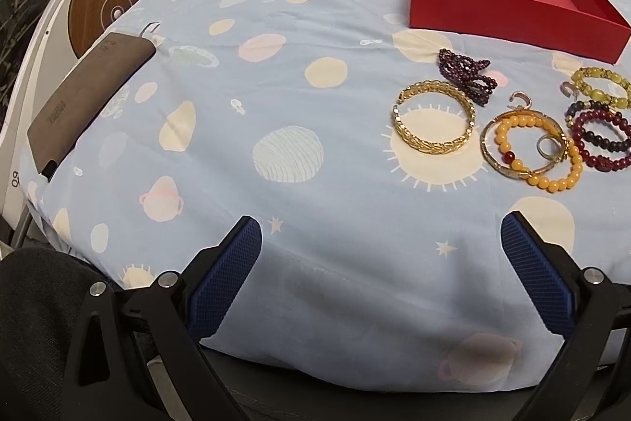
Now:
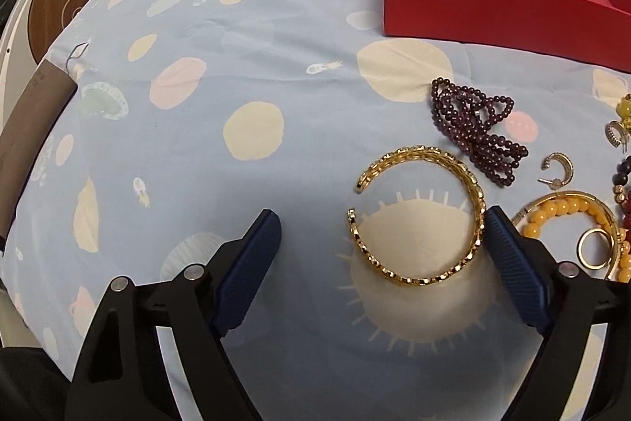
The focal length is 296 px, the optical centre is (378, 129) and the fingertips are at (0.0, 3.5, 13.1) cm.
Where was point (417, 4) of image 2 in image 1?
[432, 7]
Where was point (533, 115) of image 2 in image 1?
[505, 74]
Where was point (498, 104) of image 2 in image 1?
[481, 65]
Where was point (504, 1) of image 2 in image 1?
[495, 7]
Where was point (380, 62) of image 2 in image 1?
[407, 40]
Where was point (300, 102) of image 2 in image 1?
[356, 59]
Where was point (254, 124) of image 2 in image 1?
[327, 69]
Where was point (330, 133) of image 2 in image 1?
[377, 74]
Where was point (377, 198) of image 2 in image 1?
[406, 107]
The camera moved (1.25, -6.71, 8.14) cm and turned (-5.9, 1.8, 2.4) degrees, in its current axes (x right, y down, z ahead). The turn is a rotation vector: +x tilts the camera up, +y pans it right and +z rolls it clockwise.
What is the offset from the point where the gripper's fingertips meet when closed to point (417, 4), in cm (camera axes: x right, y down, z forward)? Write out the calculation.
In image 1: (432, 7)
Lens distortion: too large to triangulate
Depth: about 15.5 cm
Right of the camera: about 2.2 cm
Down from the camera: about -7.0 cm
Offset = (right, down, depth) - fingertips = (2.2, -7.0, 15.5) - (0.0, 3.5, 13.1) = (2.2, -10.5, 2.4) cm
If I closed now, would that point be between the fingertips? no
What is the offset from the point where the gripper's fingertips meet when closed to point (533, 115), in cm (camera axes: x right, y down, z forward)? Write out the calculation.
In image 1: (505, 74)
Lens distortion: too large to triangulate
Depth: about 14.6 cm
Right of the camera: about 8.5 cm
Down from the camera: about -0.7 cm
Offset = (right, down, depth) - fingertips = (8.5, -0.7, 14.6) - (0.0, 3.5, 13.1) = (8.5, -4.2, 1.5) cm
If I closed now, would that point be between the fingertips? no
